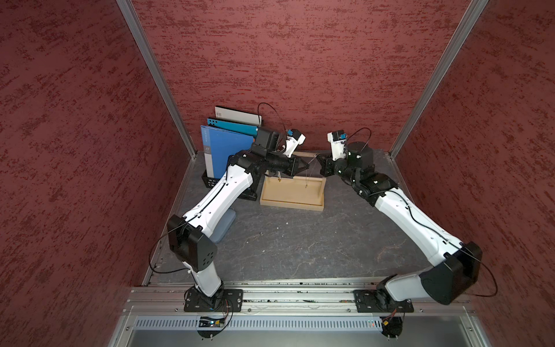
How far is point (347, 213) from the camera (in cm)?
98.8
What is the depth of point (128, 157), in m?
0.750
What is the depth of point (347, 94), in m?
0.981
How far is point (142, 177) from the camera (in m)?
0.832
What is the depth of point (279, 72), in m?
0.897
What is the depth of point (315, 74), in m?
0.902
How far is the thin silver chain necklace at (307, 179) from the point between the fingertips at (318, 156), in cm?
19.3
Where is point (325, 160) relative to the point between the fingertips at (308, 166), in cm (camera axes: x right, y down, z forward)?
4.5, -1.7, -8.2
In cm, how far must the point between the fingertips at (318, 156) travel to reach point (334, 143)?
11.0
